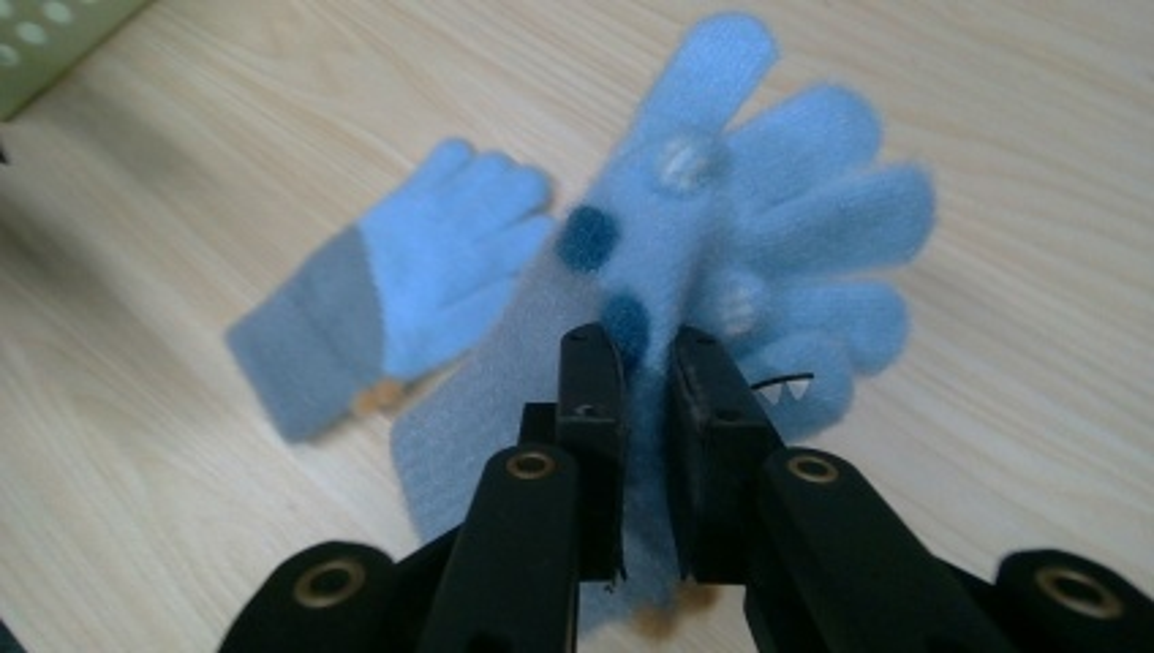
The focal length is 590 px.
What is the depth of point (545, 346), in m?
0.10
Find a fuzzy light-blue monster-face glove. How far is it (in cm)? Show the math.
Location: (398, 292)
Opposite edges: (268, 406), (540, 172)
Size in the image = sqrt((540 - 268)^2 + (406 - 172)^2) = 359 px
Actual size ≈ 13.5 cm
Depth = focal length * actual size / size in the image = 590 * 13.5 / 359 = 22.2 cm
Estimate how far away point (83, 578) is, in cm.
21.6
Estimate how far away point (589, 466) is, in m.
0.07
